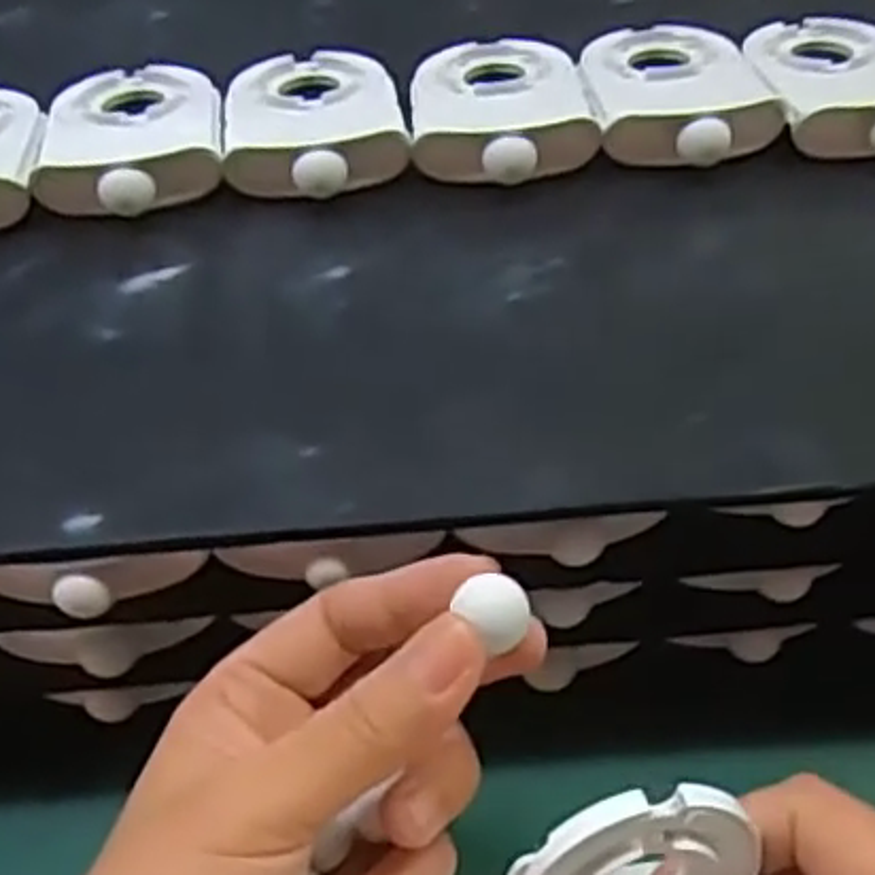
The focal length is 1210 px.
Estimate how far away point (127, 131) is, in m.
0.384
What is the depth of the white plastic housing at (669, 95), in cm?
40.0
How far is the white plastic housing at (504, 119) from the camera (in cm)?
39.6
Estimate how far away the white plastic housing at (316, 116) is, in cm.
39.7
